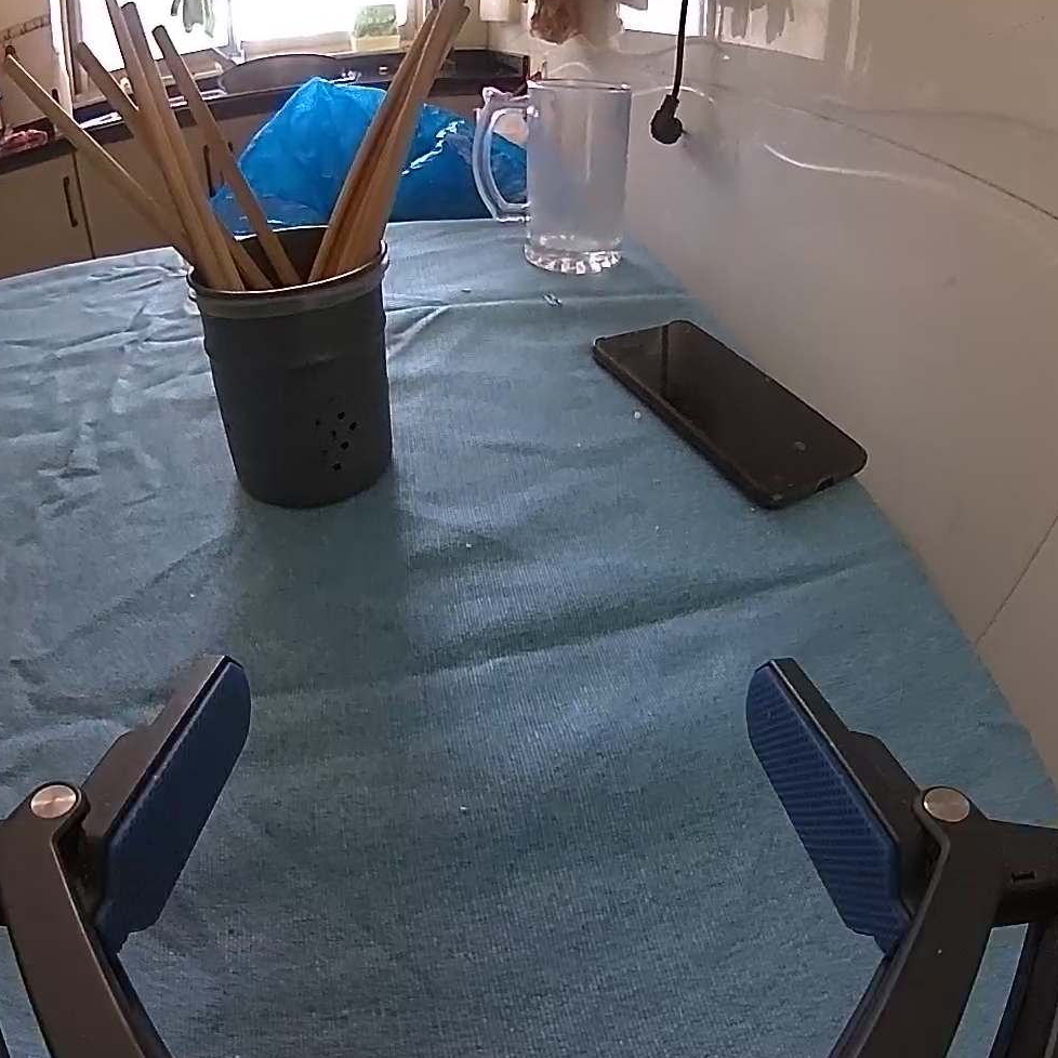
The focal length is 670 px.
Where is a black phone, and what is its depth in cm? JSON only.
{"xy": [765, 438], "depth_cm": 31.2}
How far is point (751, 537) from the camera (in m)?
0.27
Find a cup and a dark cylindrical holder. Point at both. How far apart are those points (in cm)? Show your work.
Cup: pixel (578, 121), depth ≈ 43.6 cm
Dark cylindrical holder: pixel (295, 360), depth ≈ 23.6 cm
Offset across the image ≈ 25.6 cm
Depth offset = 43.6 − 23.6 = 20.0 cm
Straight-line distance = √(offset across the image² + depth offset²) = √(25.6² + 20.0²) = 32.5 cm
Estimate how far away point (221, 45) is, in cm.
141.8
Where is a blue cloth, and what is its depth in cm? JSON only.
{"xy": [500, 868], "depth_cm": 16.1}
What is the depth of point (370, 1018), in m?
0.12
